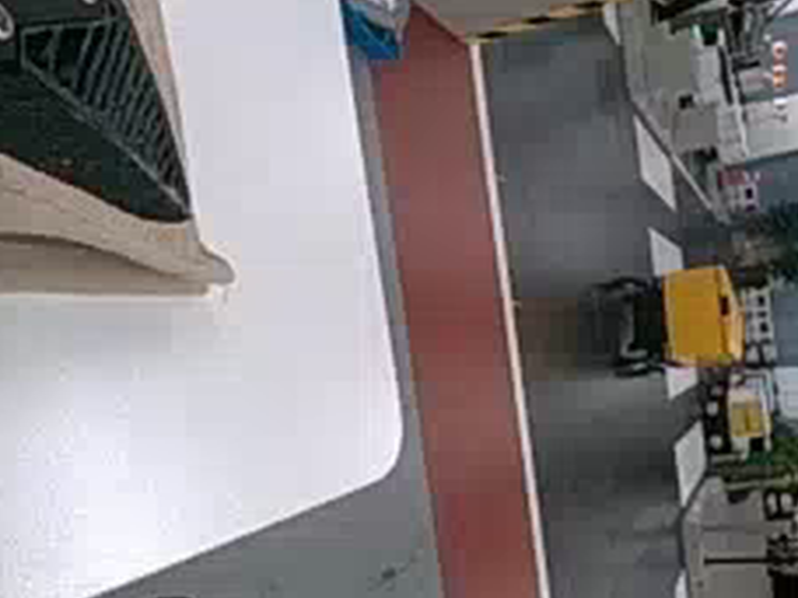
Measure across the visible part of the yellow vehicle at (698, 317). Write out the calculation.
Actual size ≈ 75.1 cm
Opposite edges: (619, 329), (741, 312)
Size in the image = √((741 − 619)² + (329 − 312)²) = 123 px
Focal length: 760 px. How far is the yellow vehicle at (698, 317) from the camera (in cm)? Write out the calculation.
Distance from the camera = focal length × actual size ÷ size in the image = 760 × 75.1 ÷ 123 = 464.0 cm
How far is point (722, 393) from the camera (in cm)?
877.4
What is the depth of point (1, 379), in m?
0.253
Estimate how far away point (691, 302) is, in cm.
450.2
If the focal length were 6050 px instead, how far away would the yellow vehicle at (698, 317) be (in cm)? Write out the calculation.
Distance from the camera = focal length × actual size ÷ size in the image = 6050 × 75.1 ÷ 123 = 3693.9 cm
